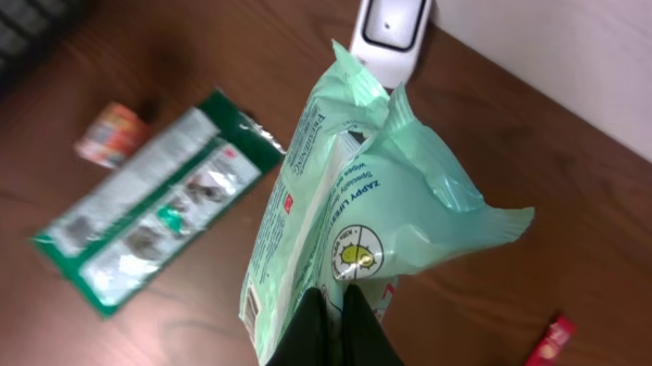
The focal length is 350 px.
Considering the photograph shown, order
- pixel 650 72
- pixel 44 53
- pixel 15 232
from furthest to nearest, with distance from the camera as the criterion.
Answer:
pixel 44 53
pixel 15 232
pixel 650 72

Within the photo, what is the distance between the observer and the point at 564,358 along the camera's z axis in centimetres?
46.9

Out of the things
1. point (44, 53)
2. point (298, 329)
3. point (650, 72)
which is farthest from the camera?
point (44, 53)

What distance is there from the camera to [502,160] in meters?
0.510

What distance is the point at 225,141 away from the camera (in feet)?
1.554

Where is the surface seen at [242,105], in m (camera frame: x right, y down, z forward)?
(-0.116, -0.108, 0.494)

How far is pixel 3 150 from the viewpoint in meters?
0.460

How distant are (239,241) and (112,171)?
0.193 metres

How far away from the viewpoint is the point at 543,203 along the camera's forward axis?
0.504 m

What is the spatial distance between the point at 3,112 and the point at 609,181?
85.8 centimetres

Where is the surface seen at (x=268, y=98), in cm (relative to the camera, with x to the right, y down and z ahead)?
(-8.0, -12.0, 49.9)

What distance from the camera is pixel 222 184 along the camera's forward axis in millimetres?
458

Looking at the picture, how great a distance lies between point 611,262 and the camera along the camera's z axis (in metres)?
0.497

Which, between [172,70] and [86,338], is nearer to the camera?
[86,338]

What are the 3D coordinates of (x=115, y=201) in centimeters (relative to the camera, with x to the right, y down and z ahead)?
(-26.7, 2.3, 44.6)

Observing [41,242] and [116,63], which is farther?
[116,63]

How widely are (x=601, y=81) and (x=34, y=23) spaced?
731mm

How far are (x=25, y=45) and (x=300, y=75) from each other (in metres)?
0.352

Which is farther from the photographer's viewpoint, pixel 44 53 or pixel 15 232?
pixel 44 53

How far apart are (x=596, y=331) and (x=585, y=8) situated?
419 mm

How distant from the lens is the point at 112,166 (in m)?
0.459

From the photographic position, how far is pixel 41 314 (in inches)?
16.93

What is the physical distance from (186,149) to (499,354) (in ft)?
1.629
